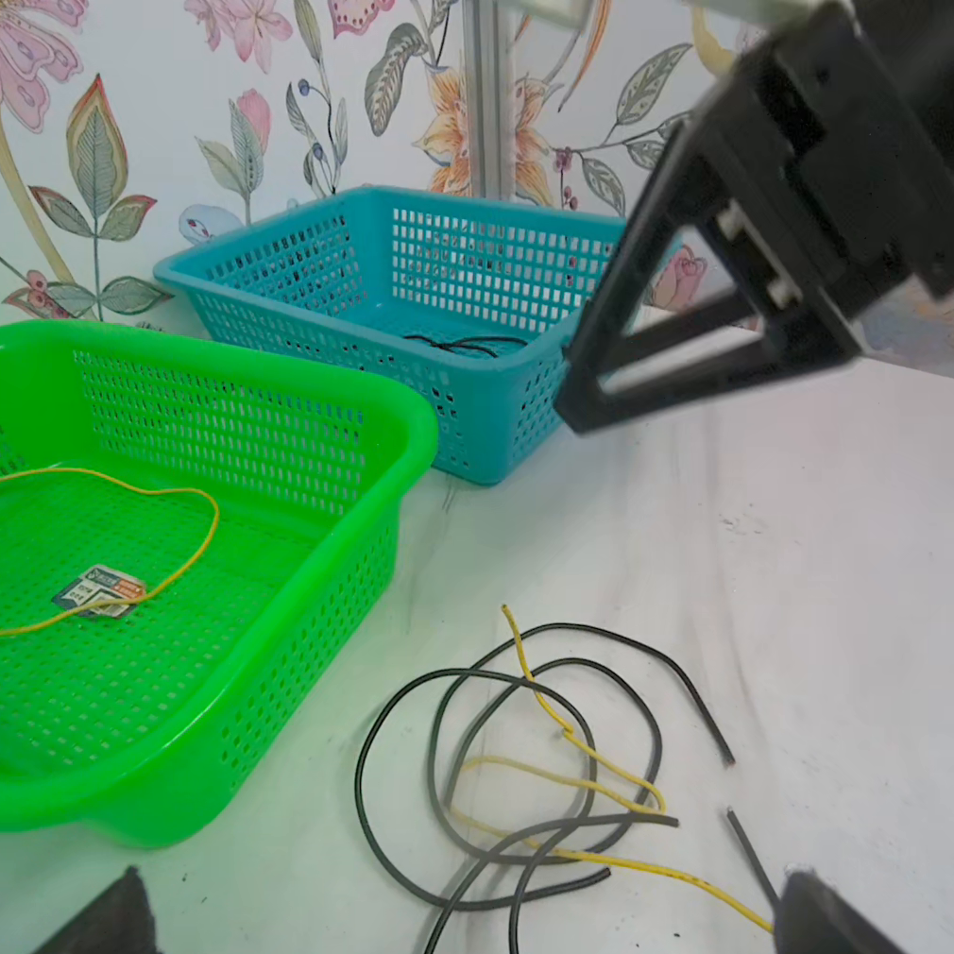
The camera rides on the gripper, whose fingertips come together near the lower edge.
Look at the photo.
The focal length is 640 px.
TCP approach offset of the small paper tag: 273mm
fingertip distance (the green basket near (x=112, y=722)): 282mm
